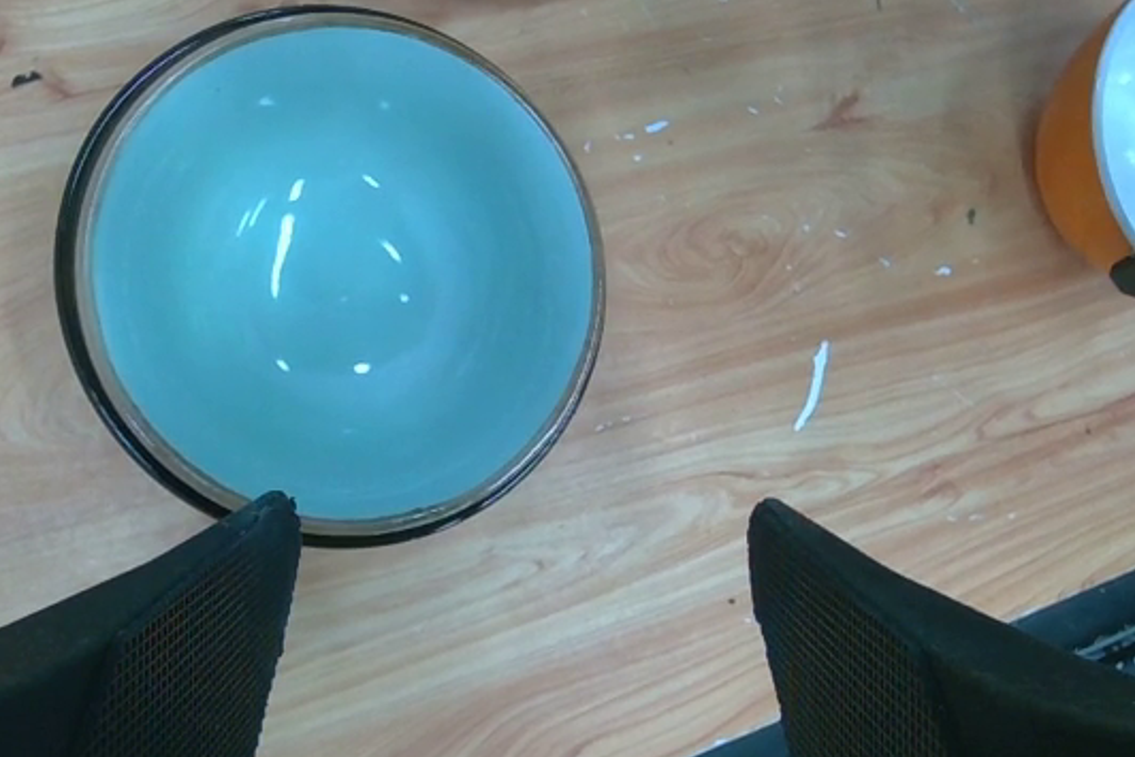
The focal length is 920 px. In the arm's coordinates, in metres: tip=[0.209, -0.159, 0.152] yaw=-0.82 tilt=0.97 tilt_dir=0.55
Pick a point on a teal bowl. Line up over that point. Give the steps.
Teal bowl: pixel (329, 239)
Spot straight below the gripper: (436, 494)
Error right in the picture ≈ -0.025 m
Error up in the picture ≈ 0.066 m
Picture right, in the arm's axes = (cos(yaw), sin(yaw)) = (cos(-0.82), sin(-0.82)) = (0.682, -0.731)
Picture up, in the arm's axes = (-sin(yaw), cos(yaw)) = (0.731, 0.682)
Move = error right * picture right + error up * picture up = -0.025 * (0.682, -0.731) + 0.066 * (0.731, 0.682) = (0.031, 0.063) m
New position = tip + move = (0.209, -0.159) + (0.031, 0.063) = (0.240, -0.096) m
Distance to move = sqrt(0.031^2 + 0.063^2) = 0.070 m
Lined up before moving (within 0.02 m)? 0.070 >= 0.02, so no
